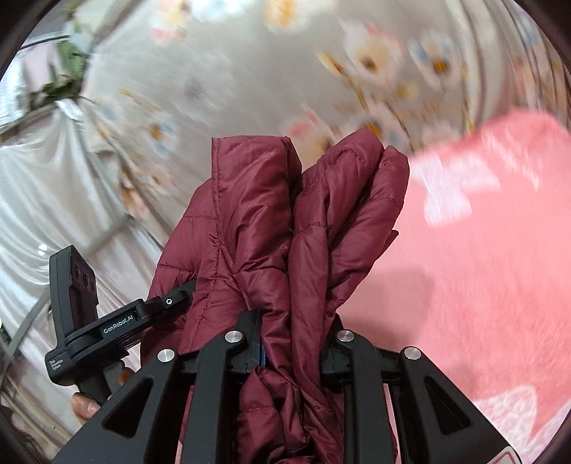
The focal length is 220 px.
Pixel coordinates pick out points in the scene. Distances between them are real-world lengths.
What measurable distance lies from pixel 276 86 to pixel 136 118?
0.475m

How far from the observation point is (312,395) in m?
0.067

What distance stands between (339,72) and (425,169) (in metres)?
0.345

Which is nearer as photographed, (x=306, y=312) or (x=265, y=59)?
(x=306, y=312)

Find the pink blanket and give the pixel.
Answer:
(481,267)

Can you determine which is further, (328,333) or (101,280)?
(101,280)

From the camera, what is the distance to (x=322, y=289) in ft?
0.279

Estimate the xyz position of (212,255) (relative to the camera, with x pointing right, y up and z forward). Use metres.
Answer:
(-0.055, -0.011, 0.157)

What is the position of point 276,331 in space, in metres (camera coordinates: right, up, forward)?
(-0.004, -0.036, 0.081)

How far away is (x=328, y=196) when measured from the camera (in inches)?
3.98

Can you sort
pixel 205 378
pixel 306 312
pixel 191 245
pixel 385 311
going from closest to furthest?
1. pixel 205 378
2. pixel 306 312
3. pixel 191 245
4. pixel 385 311

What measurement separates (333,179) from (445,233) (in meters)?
0.360

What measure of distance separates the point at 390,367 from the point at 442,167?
0.605 m

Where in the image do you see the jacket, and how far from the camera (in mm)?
[285, 232], 105 mm

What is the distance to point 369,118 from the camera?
493 millimetres

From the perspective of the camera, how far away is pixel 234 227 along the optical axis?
0.337 feet

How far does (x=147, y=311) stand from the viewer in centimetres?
13.9

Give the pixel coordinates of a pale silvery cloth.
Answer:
(39, 200)

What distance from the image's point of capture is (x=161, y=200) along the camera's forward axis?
77.4 cm

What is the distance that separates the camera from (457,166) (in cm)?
42.9
